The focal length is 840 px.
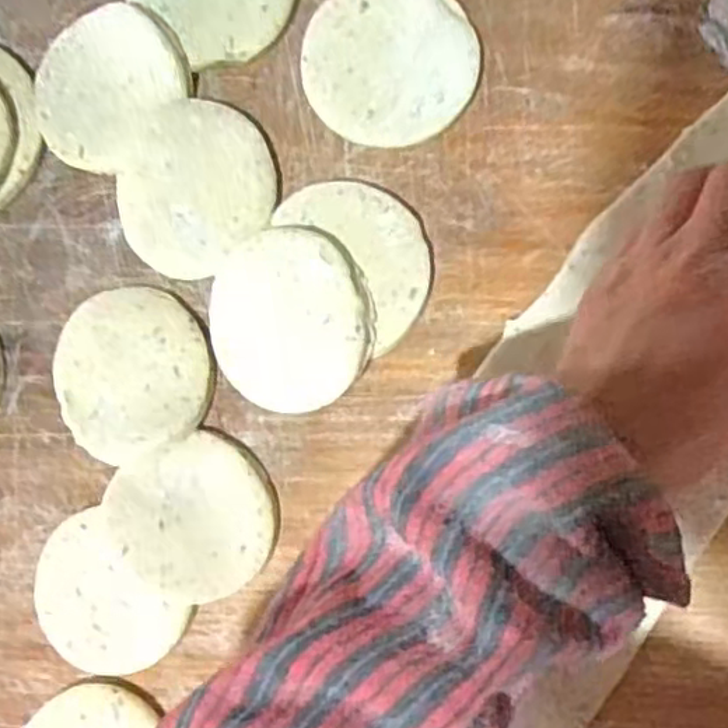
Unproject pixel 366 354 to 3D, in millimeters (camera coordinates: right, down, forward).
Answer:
(1, -4, 368)

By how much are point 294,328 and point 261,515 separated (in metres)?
0.09

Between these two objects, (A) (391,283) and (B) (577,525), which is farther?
(A) (391,283)

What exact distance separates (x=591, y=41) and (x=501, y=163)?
6.4 cm

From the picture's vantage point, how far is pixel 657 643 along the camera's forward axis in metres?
0.35

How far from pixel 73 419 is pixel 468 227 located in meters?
0.20

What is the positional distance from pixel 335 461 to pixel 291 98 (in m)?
0.17

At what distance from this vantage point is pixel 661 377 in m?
0.28

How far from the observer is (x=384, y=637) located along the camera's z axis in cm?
24.6

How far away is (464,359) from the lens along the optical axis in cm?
37.7

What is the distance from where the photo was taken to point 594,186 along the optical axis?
37.3 centimetres

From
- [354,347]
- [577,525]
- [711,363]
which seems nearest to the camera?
[577,525]

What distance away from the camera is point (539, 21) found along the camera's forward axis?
38.0cm

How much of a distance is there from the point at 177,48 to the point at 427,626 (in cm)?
28.1

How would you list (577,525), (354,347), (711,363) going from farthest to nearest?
1. (354,347)
2. (711,363)
3. (577,525)

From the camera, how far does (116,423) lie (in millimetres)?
385

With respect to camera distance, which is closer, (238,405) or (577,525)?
(577,525)

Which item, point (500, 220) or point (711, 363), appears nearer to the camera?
point (711, 363)

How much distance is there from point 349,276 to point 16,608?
230 mm

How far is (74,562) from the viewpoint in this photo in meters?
0.39

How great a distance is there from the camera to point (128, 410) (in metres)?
0.39

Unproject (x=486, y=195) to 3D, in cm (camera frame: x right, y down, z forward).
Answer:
(5.4, -7.5, 38.0)

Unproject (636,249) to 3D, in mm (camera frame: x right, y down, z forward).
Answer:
(99, -41, 309)
